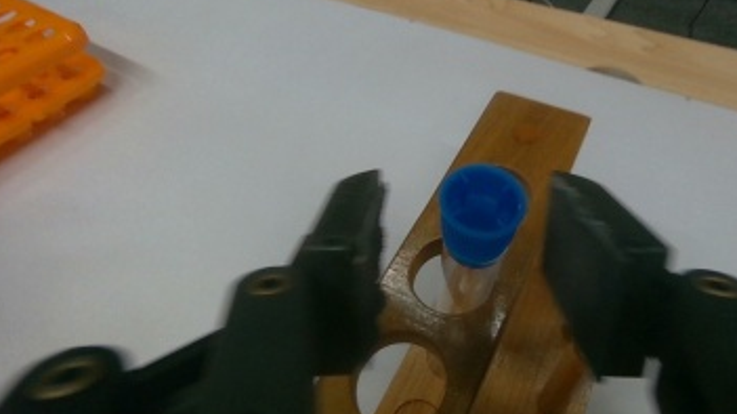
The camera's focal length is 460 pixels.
**If one sentence says the glossy blue cap at (483, 200) is not left of centre and another says the glossy blue cap at (483, 200) is not right of centre, which sentence is wrong, the first or the second?
a) the first b) the second**
b

**Does the orange rack at (38, 74) come after or before the image centre in a right-to-left scan?
a) before b) after**
b

